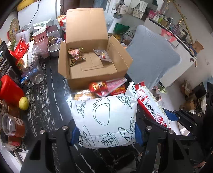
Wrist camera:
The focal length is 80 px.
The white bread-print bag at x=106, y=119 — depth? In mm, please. It's 77 mm away.
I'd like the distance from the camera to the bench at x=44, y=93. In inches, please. About 11.0 in from the camera.
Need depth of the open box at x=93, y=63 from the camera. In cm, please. The camera is 39.1 cm from the open box at x=93, y=63.
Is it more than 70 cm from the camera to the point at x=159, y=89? Yes.
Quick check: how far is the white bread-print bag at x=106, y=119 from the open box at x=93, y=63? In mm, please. About 358 mm apart.
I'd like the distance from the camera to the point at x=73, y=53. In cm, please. It's about 34.4 cm away.
